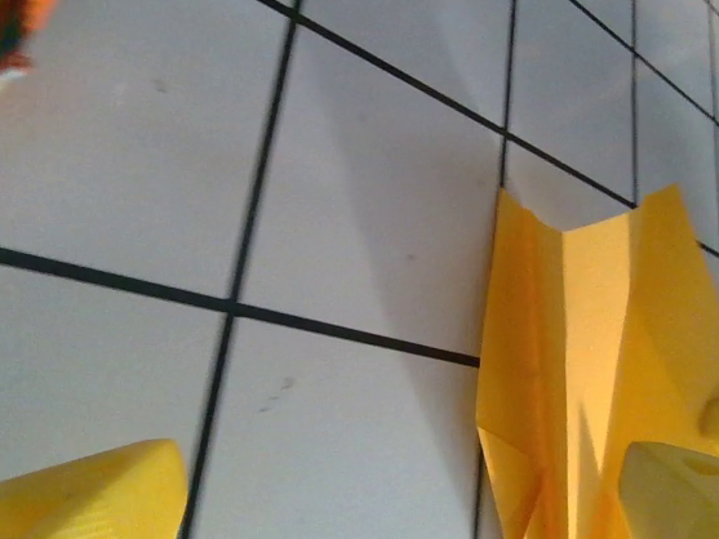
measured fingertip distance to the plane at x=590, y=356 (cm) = 12.9
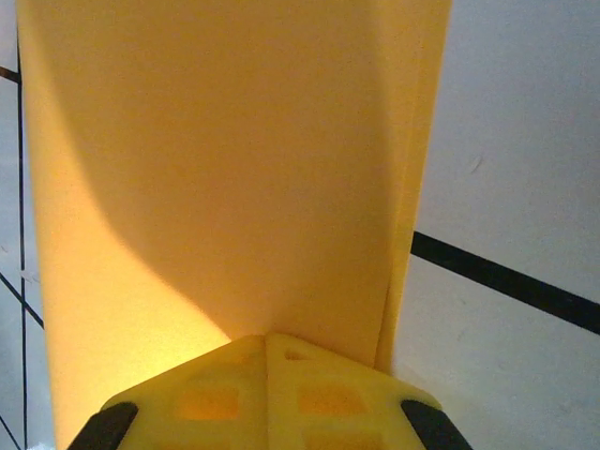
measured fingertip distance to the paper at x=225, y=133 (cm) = 5.0
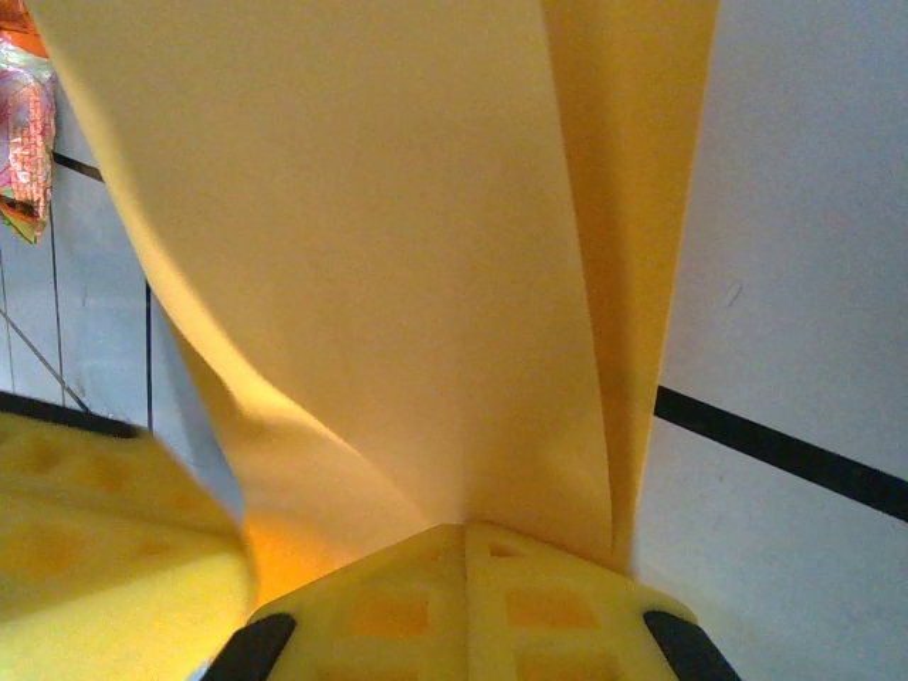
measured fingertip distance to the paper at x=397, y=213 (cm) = 5.7
